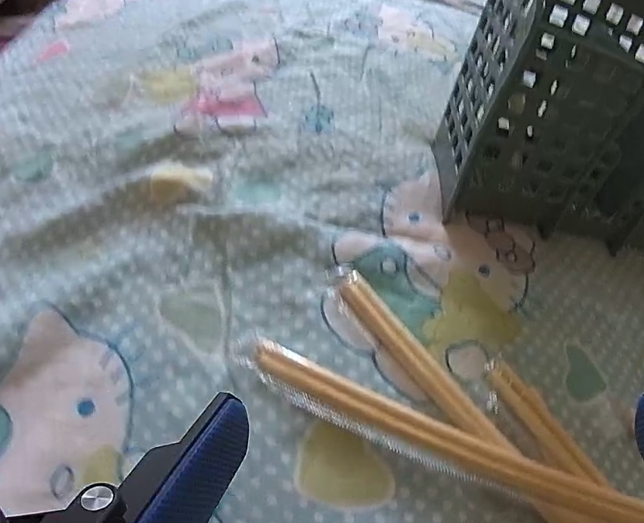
- From where this photo was taken, how far away is the spot at pixel (341, 479)? Tell me briefly.
- It's roughly 14.1 cm from the lens.
- Does the camera see the spot at pixel (357, 125) at a greater distance than the mint polka-dot Hello Kitty cloth at (71, 242)? (yes/no)
- yes
- closer one? the spot at pixel (116, 371) / the spot at pixel (361, 317)
Tell me briefly.
- That would be the spot at pixel (116, 371).
- Need depth of the spot at pixel (213, 433) from the camera. Tell me briefly.
- The camera is 9.9 cm from the spot at pixel (213, 433).
- Say the depth of the spot at pixel (485, 91). Tell me briefly.
- 19.5 cm.
- The spot at pixel (483, 128) is how far from the camera? Tell me briefly.
- Its depth is about 19.1 cm.
- I'm wondering how far the spot at pixel (116, 371) is from the mint polka-dot Hello Kitty cloth at (71, 242). Tell me briefly.
- Best guess: 6.2 cm.
